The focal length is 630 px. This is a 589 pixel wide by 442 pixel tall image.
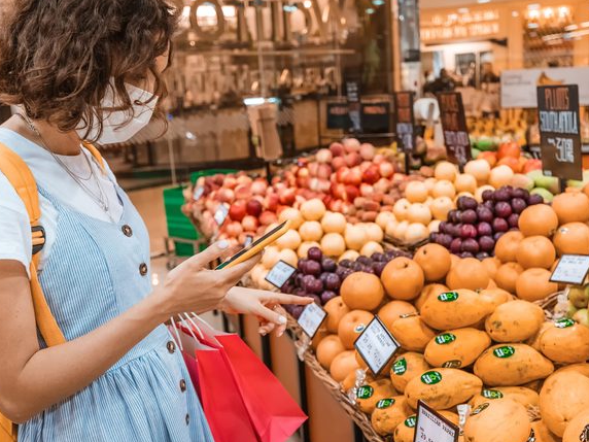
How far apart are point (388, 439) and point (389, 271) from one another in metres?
0.71

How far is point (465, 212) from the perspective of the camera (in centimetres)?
288

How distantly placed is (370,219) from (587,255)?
5.55 feet

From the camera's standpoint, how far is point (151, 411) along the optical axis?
1.29m

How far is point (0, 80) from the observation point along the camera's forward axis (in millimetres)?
1161

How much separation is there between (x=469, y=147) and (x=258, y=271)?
5.00 feet

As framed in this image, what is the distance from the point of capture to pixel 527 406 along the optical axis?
1.59 metres

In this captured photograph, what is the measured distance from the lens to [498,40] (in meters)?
9.81

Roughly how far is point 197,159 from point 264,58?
5.91 ft

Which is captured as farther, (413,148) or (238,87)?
(238,87)

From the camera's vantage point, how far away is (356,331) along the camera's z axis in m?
2.26

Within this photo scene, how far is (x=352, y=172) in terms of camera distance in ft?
14.3

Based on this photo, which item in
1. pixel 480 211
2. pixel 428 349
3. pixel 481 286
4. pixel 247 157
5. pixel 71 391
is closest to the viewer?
pixel 71 391

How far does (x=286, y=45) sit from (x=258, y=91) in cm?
87

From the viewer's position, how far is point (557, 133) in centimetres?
286

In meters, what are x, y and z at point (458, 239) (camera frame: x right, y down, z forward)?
(0.74, 0.08, 2.84)

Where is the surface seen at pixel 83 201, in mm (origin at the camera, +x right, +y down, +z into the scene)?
(-415, -39, 1237)

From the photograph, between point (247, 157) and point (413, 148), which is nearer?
point (413, 148)

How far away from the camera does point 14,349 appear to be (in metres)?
1.02

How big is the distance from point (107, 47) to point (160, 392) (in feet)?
2.28

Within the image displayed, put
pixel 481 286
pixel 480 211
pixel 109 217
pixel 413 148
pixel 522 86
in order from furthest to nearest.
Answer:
pixel 522 86 → pixel 413 148 → pixel 480 211 → pixel 481 286 → pixel 109 217

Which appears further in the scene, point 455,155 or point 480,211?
point 455,155

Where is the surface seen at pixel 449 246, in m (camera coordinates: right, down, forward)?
(0.70, 0.12, 2.85)
